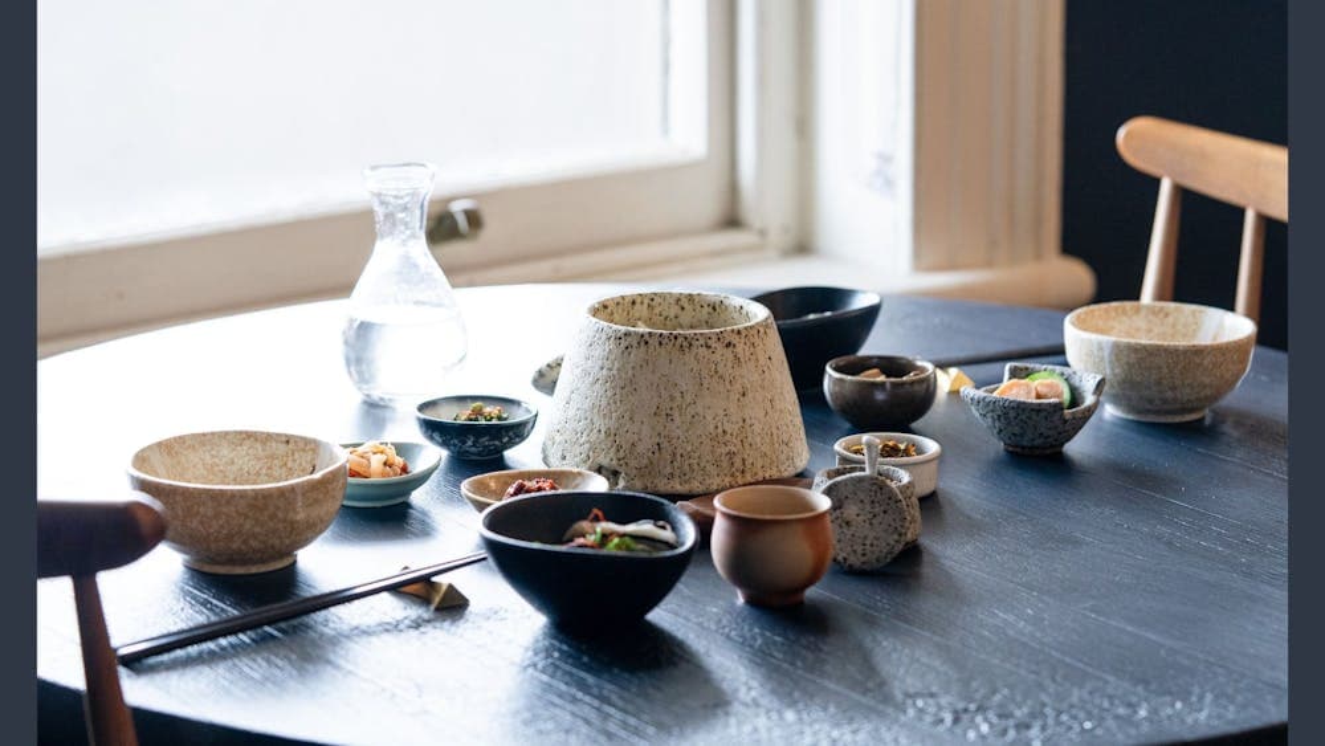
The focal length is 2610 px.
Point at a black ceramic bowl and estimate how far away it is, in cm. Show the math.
Pixel: (584, 569)
Edge pixels: (484, 542), (683, 571)
Apparent size = √((683 − 484)² + (571 − 542)²) = 201 px
Actual size ≈ 12.0 cm
Depth = focal length × actual size / apparent size = 2610 × 12.0 / 201 = 155.8 cm
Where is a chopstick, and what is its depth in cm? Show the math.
Pixel: (285, 610)
Edge pixels: (115, 655), (486, 554)
Apparent size = √((486 − 115)² + (655 − 554)²) = 385 px
Actual size ≈ 23.3 cm
Depth = focal length × actual size / apparent size = 2610 × 23.3 / 385 = 158.0 cm
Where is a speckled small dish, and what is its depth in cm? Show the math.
Pixel: (243, 494)
Edge pixels: (129, 481), (341, 497)
Apparent size = √((341 − 129)² + (497 − 481)²) = 213 px
Actual size ≈ 13.5 cm
Depth = focal length × actual size / apparent size = 2610 × 13.5 / 213 = 165.4 cm
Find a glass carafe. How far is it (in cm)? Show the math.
Pixel: (402, 298)
Edge pixels: (402, 163), (402, 404)
Apparent size = 404 − 163 = 241 px
Actual size ≈ 18.9 cm
Depth = focal length × actual size / apparent size = 2610 × 18.9 / 241 = 204.7 cm
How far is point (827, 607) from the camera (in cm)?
161.1
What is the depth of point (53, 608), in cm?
164.2
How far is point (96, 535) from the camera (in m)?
1.429
